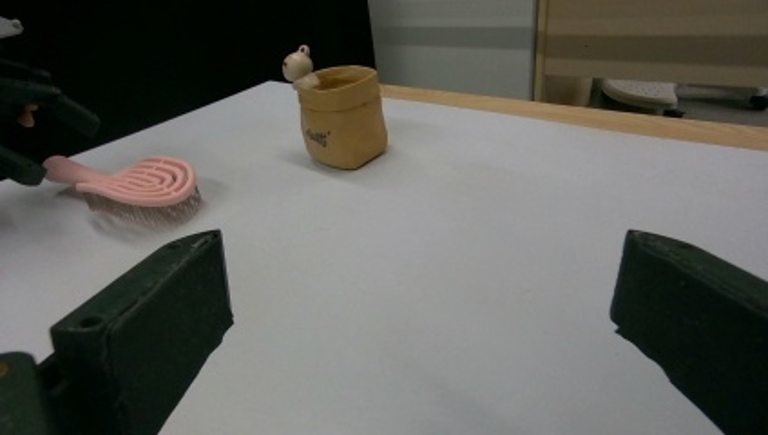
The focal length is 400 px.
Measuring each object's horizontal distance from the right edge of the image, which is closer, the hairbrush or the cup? The cup
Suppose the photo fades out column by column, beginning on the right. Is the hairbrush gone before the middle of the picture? No
